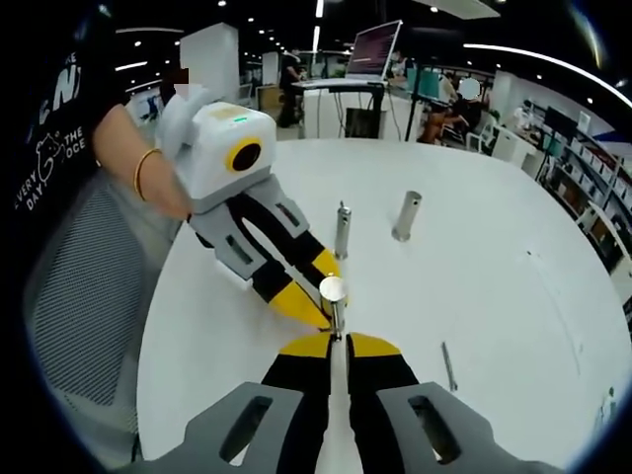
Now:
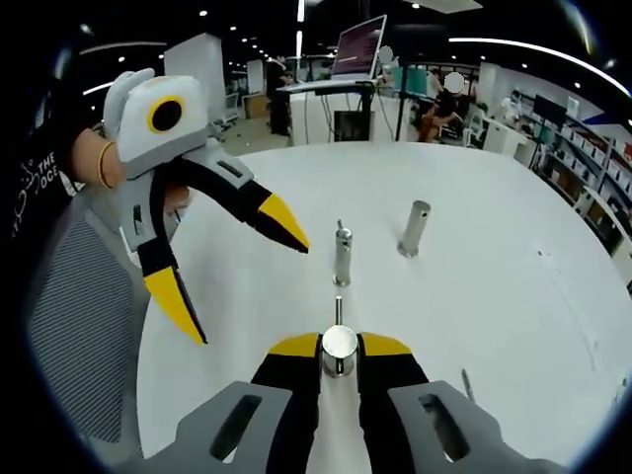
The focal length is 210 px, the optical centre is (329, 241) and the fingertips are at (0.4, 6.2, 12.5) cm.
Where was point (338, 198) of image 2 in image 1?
[343, 187]
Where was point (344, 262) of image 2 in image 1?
[343, 236]
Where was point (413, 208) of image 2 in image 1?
[406, 197]
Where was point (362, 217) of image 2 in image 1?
[363, 204]
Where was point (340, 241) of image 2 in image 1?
[340, 217]
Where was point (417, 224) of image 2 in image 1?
[409, 211]
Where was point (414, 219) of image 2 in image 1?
[406, 207]
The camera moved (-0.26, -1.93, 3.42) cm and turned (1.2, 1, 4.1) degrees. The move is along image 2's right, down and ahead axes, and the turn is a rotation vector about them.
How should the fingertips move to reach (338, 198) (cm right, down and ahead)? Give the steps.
Match in image 1: (343, 187)
Lens distortion: small
With the camera's turn undone = (343, 187) rotated by (-1.2, -1, -4.1) degrees = (336, 191)
Shift in y = 191 - 198 = -7 px, too small to triangulate
Estimated depth: about 31.6 cm
Right of the camera = (x - centre x) * depth / focal length = (338 - 329) * 31.6 / 210 = 1.4 cm
Down from the camera = (y - centre y) * depth / focal length = (198 - 241) * 31.6 / 210 = -6.5 cm
From the fingertips = (right, down, depth) - fingertips = (1.4, -6.5, 31.6) - (0.4, 6.2, 12.5) = (1.0, -12.7, 19.1) cm
If I closed now, would that point be between the fingertips? no
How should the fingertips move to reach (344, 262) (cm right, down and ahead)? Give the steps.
Match in image 1: (343, 236)
Lens distortion: small
With the camera's turn undone = (343, 236) rotated by (-1.2, -1, -4.1) degrees = (339, 240)
Shift in y = 240 - 262 = -22 px
Pixels from centre = 240 - 241 = -1 px
Depth = (focal length * move down - pixels from centre * move ahead) / shift = (210 * (-1.93) - (-1) * 3.42) / (-22) = (-405.3 - (-3.42)) / (-22) = -401.88 / (-22) = 18.3 cm
Right of the camera = (x - centre x) * depth / focal length = (344 - 329) * 18.3 / 210 = 1.3 cm
Down from the camera = (y - centre y) * depth / focal length = (262 - 241) * 18.3 / 210 = 1.8 cm
From the fingertips = (right, down, depth) - fingertips = (1.3, 1.8, 18.3) - (0.4, 6.2, 12.5) = (0.9, -4.4, 5.8) cm
If I closed now, would that point be between the fingertips? no
